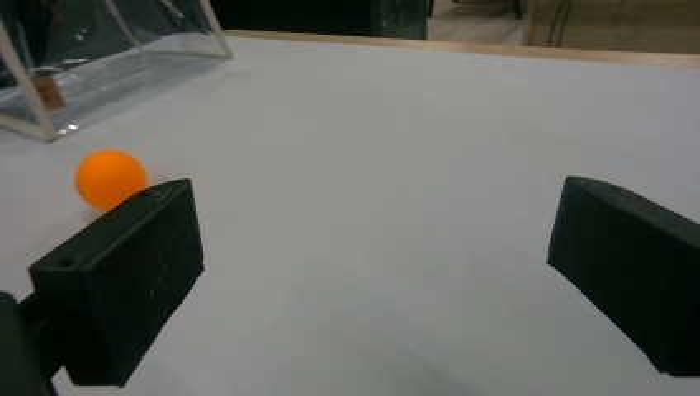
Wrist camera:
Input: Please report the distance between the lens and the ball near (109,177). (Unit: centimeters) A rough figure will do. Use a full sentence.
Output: The ball near (109,177) has a depth from the camera of 23 centimeters.
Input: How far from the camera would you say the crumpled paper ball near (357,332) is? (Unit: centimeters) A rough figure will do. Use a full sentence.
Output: I don't see a crumpled paper ball.
